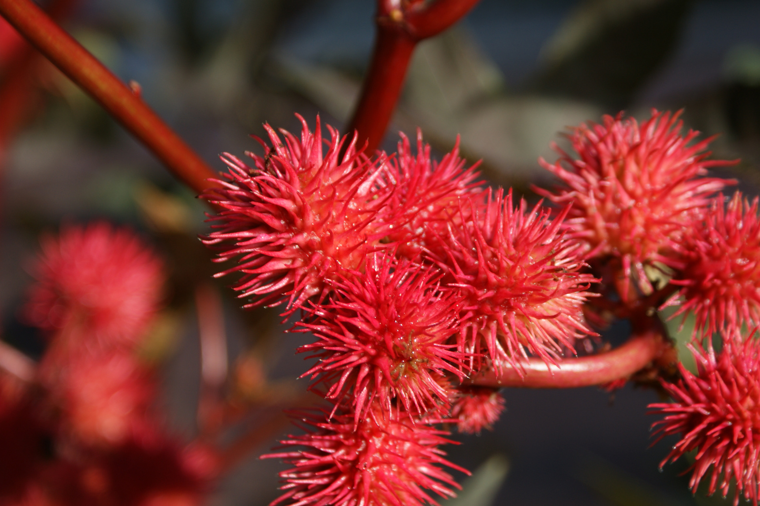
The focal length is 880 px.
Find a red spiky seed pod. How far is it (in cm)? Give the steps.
Location: (296, 216)
Endpoints: (233, 286), (356, 153)
Size in the image = √((356 − 233)² + (286 − 153)²) = 181 px
Real size ≈ 2.5 cm
Distance from the camera = focal length × real size / size in the image = 880 × 2.5 / 181 = 12.2 cm
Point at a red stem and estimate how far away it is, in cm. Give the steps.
Location: (584, 365)
Endpoints: (468, 383), (663, 346)
Size in the image = √((663 − 468)² + (383 − 346)²) = 198 px
Real size ≈ 2.9 cm
Distance from the camera = focal length × real size / size in the image = 880 × 2.9 / 198 = 12.9 cm
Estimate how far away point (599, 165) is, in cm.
13.8
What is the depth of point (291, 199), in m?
0.120
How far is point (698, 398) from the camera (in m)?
0.128
